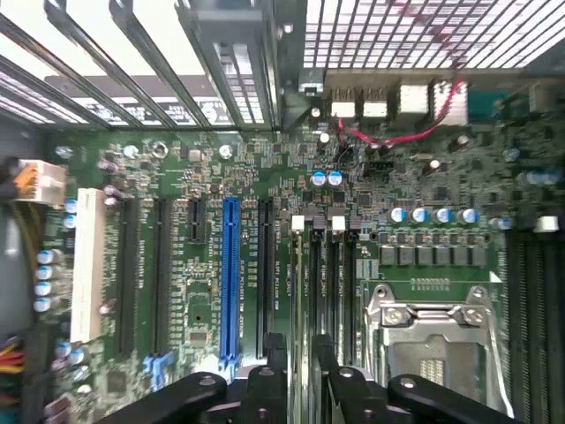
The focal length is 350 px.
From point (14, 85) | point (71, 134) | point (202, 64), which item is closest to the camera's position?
point (202, 64)

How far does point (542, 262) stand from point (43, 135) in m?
0.308

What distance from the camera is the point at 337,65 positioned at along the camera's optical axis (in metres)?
0.172

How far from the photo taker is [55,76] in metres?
0.145

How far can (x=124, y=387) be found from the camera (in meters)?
0.203

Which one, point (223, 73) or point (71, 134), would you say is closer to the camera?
point (223, 73)

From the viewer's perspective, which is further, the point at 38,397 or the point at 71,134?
the point at 71,134

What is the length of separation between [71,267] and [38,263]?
19 mm

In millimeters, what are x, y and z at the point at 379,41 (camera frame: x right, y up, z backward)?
(43, 76, -151)

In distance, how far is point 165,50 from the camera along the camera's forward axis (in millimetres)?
125

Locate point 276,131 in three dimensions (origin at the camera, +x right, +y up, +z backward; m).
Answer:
(-0.003, 0.052, -0.212)

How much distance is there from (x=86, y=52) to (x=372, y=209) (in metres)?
0.159

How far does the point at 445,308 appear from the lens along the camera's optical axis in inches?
7.75

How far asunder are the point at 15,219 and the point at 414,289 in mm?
234

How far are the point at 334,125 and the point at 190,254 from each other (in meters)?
0.116

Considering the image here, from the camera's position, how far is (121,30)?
0.368 ft

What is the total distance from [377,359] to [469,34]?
0.169 m

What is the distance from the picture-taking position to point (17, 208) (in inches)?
7.65

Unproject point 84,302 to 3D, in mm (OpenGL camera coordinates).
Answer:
(-111, -49, -194)

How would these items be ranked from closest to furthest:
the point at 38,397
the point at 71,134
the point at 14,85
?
the point at 14,85 → the point at 38,397 → the point at 71,134

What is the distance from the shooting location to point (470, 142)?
208 mm

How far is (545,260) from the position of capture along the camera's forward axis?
19.8 centimetres

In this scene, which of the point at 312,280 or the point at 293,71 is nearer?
the point at 293,71
